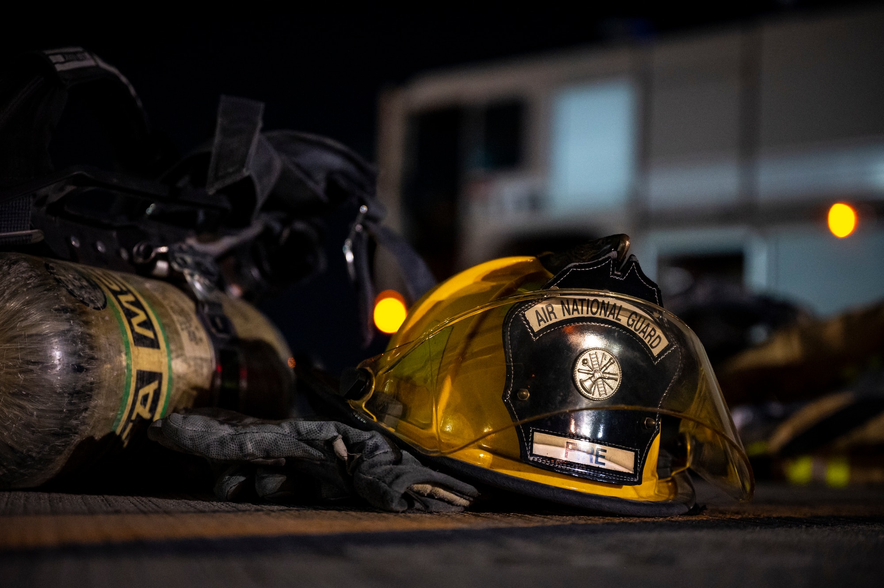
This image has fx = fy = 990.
How far should the jaws open to grab the black leather helmet front shield at (x=589, y=374)?
Answer:
roughly 11.8 cm
will need to grip the fire department emblem, how wide is it
Answer:
roughly 3.6 cm
Guess how far the helmet face shield at (x=563, y=395) is from the lens.
Answer:
roughly 68.7 cm
